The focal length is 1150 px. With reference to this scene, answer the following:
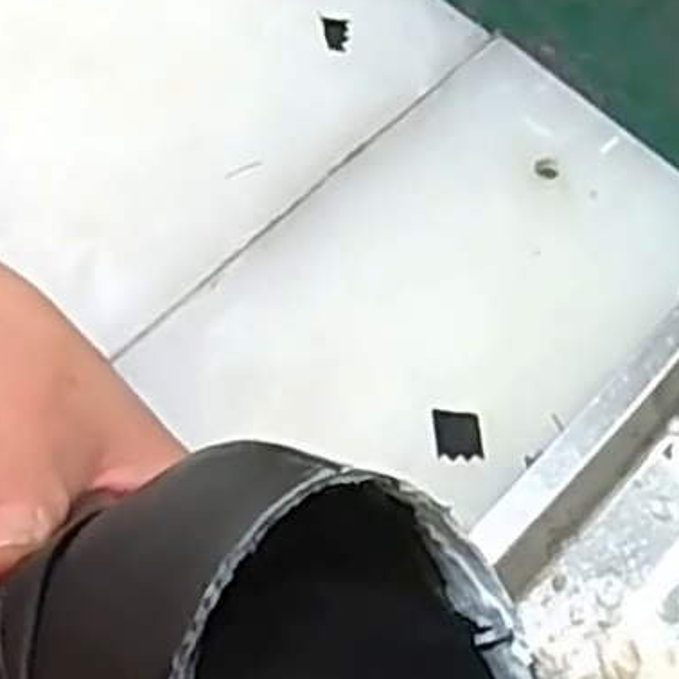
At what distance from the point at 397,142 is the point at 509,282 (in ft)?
0.25

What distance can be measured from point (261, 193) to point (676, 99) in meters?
0.21

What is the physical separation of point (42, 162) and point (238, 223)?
82 millimetres

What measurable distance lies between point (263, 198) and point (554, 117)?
0.409ft

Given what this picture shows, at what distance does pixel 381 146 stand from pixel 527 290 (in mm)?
84

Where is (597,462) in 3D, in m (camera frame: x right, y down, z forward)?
(0.086, 0.040, 0.391)

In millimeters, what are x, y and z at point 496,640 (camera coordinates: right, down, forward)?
(31, 58, 232)

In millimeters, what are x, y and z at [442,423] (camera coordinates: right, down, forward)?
(37, 29, 413)

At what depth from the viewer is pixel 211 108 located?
18.29 inches

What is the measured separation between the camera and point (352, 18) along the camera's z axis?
48.4cm

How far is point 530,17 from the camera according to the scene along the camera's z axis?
1.761 feet

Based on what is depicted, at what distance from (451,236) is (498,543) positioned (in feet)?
0.41

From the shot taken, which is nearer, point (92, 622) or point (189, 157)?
point (92, 622)

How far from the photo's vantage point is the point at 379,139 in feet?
1.51

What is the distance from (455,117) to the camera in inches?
18.38

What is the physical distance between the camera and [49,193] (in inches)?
17.48

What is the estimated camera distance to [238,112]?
46.5cm

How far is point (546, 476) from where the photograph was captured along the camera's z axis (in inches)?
15.14

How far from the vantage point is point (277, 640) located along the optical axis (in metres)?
0.24

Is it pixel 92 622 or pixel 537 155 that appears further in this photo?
pixel 537 155

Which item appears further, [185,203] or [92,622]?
[185,203]
